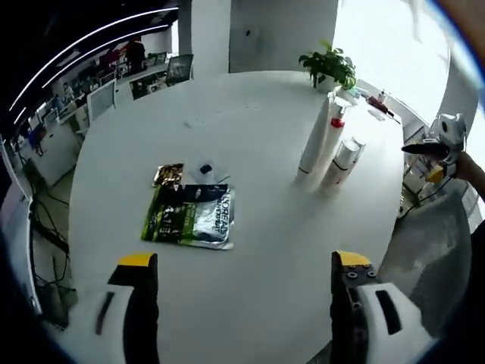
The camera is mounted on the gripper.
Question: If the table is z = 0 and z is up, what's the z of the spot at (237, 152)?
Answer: It's 0.0 cm up.

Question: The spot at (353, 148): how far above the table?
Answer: It's 11.7 cm up.

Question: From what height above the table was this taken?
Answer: It's 23.3 cm up.

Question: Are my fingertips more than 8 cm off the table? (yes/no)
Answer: Yes

